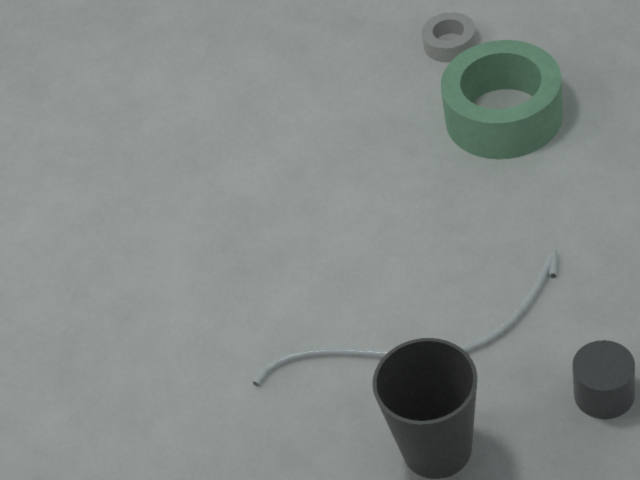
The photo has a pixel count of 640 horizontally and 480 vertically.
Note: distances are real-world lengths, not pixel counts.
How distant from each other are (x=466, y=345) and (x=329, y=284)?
0.478 ft

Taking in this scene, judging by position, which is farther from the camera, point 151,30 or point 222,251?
point 151,30

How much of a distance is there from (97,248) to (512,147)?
40.0 centimetres

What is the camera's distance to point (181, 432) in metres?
1.24

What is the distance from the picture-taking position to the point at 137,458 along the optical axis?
4.048ft

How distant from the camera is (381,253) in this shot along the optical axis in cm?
133.8

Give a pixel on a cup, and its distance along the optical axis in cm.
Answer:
[426,395], 118.7 cm

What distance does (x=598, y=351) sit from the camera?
1.18 metres

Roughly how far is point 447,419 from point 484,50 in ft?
1.49

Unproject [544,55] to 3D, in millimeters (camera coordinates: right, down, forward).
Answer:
(212, -174, 1403)

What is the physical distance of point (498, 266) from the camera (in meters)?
1.31

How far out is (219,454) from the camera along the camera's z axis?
1.22 metres

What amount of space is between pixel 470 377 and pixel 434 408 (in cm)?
7.5

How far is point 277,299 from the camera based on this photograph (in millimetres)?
1322

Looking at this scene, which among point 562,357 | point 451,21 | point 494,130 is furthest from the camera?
point 451,21

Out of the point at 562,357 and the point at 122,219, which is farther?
the point at 122,219

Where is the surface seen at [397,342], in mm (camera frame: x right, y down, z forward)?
(66, 88, 1270)

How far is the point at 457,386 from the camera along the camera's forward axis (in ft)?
3.82

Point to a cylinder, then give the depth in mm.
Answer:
(604, 379), 1164 mm
